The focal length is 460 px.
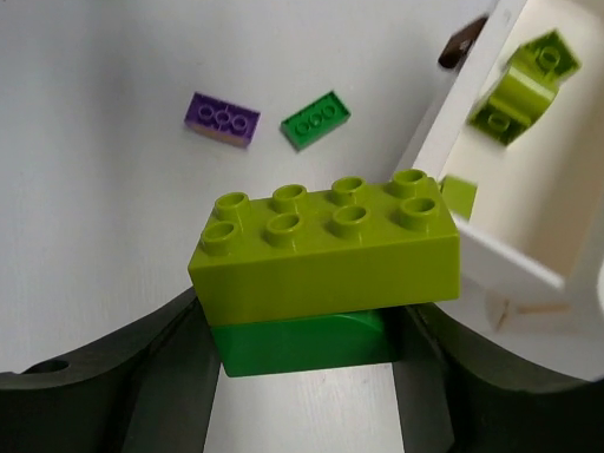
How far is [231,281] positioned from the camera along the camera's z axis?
10.9 cm

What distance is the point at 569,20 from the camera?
32.5 cm

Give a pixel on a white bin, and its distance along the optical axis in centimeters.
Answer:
[542, 198], 28.8 centimeters

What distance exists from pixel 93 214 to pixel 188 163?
0.309ft

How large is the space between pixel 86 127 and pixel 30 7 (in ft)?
0.448

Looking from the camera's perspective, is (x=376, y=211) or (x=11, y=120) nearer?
(x=376, y=211)

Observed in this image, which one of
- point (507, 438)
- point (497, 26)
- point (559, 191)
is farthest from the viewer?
point (559, 191)

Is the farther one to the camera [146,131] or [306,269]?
[146,131]

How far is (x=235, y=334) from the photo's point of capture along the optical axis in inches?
4.68

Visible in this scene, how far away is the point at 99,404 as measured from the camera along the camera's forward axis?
6.6cm

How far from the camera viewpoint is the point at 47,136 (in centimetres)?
43.1

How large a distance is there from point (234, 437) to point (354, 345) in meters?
0.315

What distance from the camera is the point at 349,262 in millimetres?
104

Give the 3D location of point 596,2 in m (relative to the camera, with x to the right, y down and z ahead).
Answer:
(0.213, -0.162, 0.323)

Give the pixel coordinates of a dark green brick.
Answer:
[299,340]

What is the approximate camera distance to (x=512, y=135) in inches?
11.25

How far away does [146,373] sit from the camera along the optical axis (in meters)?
0.083

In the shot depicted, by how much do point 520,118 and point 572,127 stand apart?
6.4 centimetres

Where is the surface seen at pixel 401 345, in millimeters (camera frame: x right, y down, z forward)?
(27, 32, 123)
